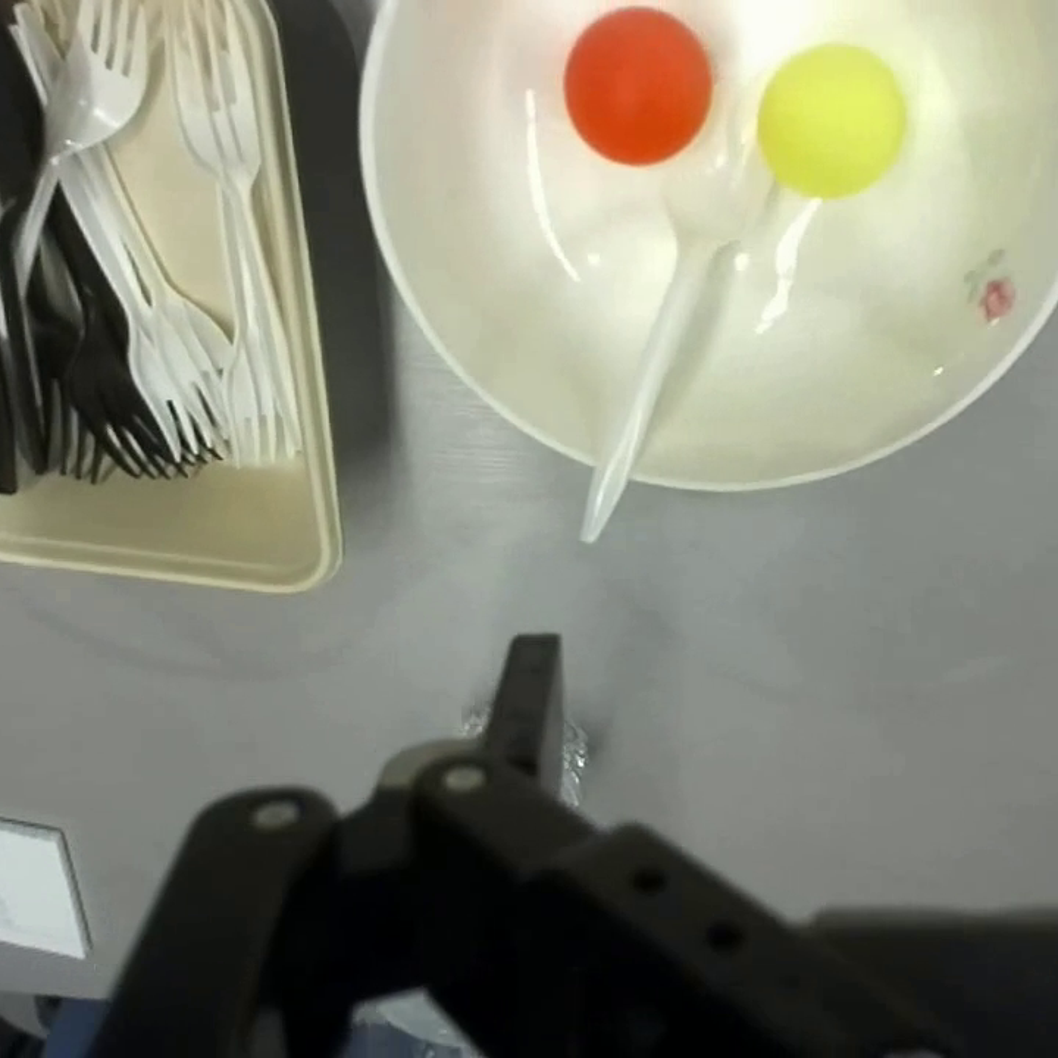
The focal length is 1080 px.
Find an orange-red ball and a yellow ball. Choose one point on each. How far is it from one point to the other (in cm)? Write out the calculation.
Orange-red ball: pixel (638, 78), depth ~ 27.4 cm
Yellow ball: pixel (833, 112), depth ~ 28.3 cm
Gap across the image ~ 5.2 cm
Depth gap = 28.3 - 27.4 = 0.9 cm
Straight-line distance = sqrt(gap across the image**2 + depth gap**2) = sqrt(5.2**2 + 0.9**2) = 5.3 cm
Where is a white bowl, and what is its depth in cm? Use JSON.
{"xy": [841, 362], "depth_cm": 32.7}
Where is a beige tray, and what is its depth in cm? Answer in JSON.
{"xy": [232, 526], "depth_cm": 39.4}
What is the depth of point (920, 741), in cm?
47.7
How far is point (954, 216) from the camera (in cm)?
30.8
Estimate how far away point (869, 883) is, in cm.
54.2
